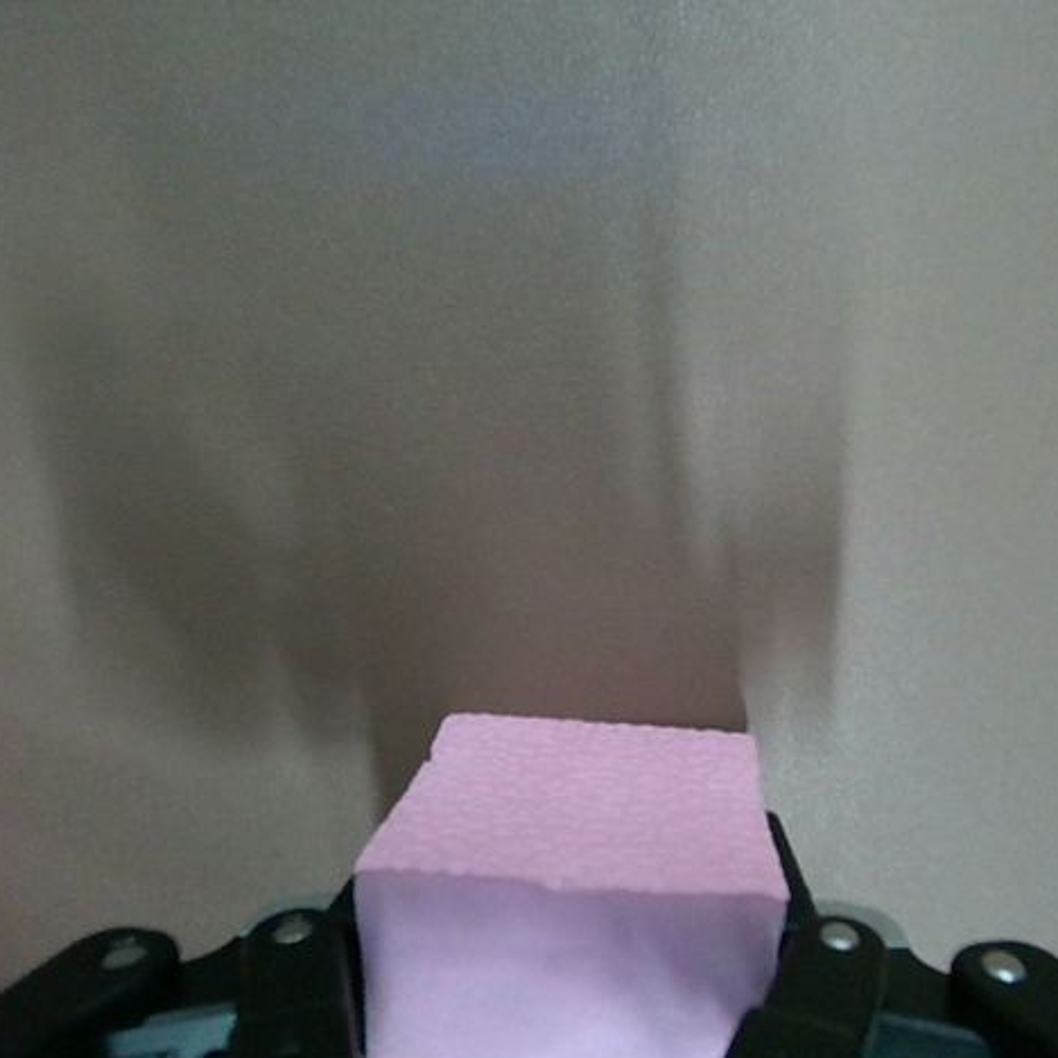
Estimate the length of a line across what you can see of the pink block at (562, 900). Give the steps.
Actual span: about 5.6 cm
Opposite edges: (358, 900), (785, 900)
Span in pixels = 785 - 358 = 427 px
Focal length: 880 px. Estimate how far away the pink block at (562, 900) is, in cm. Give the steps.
Distance = focal length * actual span / span in pixels = 880 * 5.6 / 427 = 11.5 cm
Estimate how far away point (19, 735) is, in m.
0.165
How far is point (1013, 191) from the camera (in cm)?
15.2
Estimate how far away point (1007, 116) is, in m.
0.150
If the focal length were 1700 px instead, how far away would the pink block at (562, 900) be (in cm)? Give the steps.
Distance = focal length * actual span / span in pixels = 1700 * 5.6 / 427 = 22.3 cm
